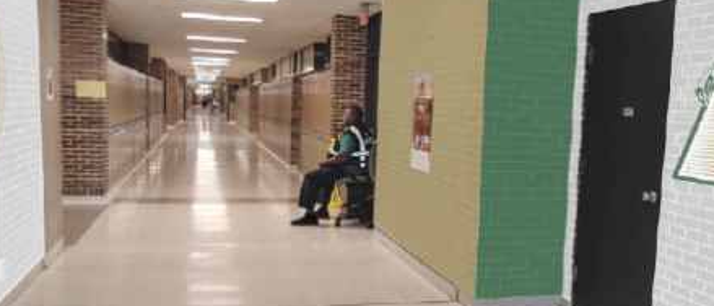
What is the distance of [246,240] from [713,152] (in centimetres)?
497

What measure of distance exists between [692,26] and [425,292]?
286 centimetres

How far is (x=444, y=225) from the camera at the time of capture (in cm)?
549

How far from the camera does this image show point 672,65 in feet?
12.6

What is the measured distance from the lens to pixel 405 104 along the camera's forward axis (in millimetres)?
6515

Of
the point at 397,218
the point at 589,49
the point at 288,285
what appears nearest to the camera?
the point at 589,49

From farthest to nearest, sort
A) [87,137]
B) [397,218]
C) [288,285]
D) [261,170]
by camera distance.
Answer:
[261,170] → [87,137] → [397,218] → [288,285]

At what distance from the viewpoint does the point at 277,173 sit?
44.4 feet

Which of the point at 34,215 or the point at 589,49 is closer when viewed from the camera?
the point at 589,49

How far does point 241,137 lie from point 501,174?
20.3 meters

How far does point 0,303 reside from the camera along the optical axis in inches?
188

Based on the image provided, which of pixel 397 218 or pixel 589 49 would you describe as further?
pixel 397 218

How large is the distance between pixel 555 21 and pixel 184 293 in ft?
11.1

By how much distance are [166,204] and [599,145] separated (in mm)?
6518

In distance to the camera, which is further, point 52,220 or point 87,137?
point 87,137

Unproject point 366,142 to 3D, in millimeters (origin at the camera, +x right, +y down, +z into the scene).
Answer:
(140, -126, 8304)

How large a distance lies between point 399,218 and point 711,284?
355 centimetres

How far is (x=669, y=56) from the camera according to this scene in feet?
12.8

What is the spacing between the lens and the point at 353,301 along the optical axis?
515cm

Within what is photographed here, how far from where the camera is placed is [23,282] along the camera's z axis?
5.31 meters

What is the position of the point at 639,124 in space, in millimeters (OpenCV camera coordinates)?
(1777, -179, 4150)

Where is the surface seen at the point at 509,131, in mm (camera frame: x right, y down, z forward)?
(1099, -156, 4819)

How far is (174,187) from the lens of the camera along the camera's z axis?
36.6 feet
